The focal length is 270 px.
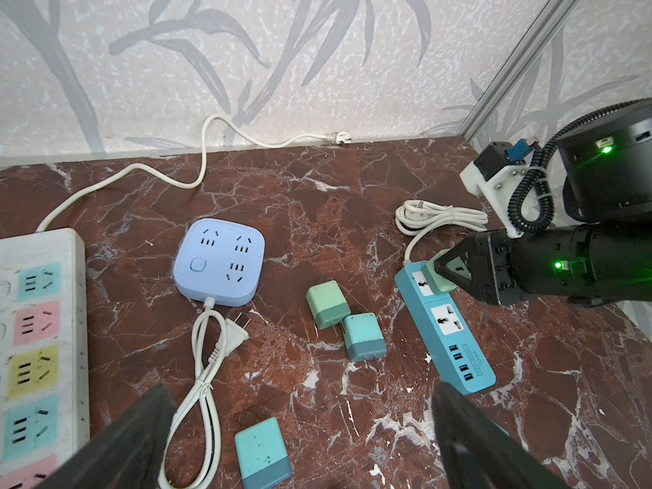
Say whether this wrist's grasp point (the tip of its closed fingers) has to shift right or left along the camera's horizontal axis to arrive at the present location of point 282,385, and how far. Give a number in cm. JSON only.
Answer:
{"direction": "left", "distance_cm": 4.0}

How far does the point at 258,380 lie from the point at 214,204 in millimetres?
240

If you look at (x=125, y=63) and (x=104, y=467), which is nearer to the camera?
(x=104, y=467)

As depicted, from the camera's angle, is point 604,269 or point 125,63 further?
point 125,63

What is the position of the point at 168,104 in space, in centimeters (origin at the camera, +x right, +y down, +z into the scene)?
(-24.6, -20.4, 40.6)

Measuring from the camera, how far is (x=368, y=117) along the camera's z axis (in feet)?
1.962

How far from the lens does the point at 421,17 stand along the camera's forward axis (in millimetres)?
477

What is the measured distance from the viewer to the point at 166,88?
0.388 m

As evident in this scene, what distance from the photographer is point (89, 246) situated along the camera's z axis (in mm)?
314

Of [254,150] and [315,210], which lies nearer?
[315,210]

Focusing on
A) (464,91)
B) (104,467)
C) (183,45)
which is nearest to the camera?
(104,467)

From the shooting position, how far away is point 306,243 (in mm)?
408

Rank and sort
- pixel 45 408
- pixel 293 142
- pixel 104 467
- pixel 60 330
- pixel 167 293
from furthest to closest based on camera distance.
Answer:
1. pixel 293 142
2. pixel 167 293
3. pixel 60 330
4. pixel 45 408
5. pixel 104 467

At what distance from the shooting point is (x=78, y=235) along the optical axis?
0.298 meters

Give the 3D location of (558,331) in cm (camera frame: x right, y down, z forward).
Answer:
(35.2, 12.4, 45.3)

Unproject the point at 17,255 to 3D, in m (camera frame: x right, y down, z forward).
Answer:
(-0.322, 0.011, 0.257)

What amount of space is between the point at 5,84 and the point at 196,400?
0.432 metres

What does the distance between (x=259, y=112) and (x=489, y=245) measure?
16.11 inches

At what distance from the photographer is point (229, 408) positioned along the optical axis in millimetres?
271

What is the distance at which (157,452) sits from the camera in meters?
0.082

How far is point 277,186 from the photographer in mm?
454

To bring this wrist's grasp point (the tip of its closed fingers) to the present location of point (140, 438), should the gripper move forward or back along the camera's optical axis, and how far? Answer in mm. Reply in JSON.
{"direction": "back", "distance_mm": 20}

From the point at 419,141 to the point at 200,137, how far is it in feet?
1.545

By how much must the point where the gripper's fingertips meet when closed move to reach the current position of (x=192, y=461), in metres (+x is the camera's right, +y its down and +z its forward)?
(-0.114, 0.135, 0.147)

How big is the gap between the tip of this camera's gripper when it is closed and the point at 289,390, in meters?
0.228

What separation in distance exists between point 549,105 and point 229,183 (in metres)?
0.662

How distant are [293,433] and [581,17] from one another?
79.8 centimetres
